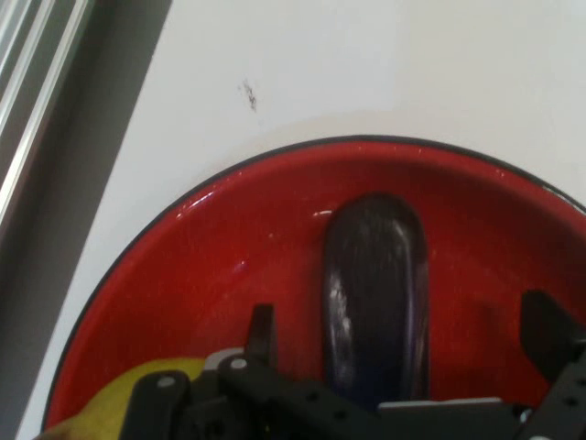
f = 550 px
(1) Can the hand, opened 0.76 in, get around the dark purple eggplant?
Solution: No.
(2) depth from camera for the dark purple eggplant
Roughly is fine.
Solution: Around 8 in.
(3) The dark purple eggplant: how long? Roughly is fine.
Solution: Around 3 in.
